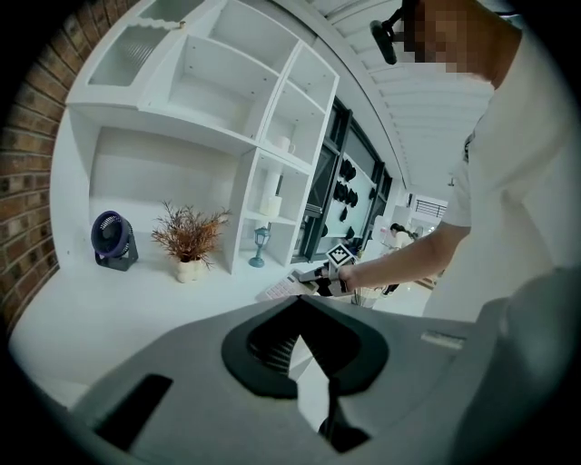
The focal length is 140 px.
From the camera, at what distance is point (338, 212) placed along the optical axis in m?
2.043

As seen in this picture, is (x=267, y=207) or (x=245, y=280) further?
(x=267, y=207)

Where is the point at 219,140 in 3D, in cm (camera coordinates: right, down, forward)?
(-28.4, -34.9, 43.0)

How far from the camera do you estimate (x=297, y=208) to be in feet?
2.153

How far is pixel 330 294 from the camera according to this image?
1.402ft

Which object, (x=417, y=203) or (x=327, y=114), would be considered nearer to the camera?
(x=327, y=114)

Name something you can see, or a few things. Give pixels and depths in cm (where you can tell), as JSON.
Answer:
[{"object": "dried plant", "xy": [188, 242], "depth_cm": 35.7}, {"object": "fan", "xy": [112, 241]}]

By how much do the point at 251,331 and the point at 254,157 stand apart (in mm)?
512

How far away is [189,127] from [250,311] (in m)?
0.566

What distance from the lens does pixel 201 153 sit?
527 mm

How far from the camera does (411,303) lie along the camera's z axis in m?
1.948

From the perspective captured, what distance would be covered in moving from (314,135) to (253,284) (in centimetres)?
74.1

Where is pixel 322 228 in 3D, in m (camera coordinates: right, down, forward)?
(0.381, -0.039, 1.757)

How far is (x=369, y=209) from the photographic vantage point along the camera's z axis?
275.7cm

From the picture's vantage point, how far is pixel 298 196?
657 mm

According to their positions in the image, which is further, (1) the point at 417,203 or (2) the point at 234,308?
(1) the point at 417,203

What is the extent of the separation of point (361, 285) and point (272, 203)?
1.506 feet

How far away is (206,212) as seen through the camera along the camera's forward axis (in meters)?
0.633
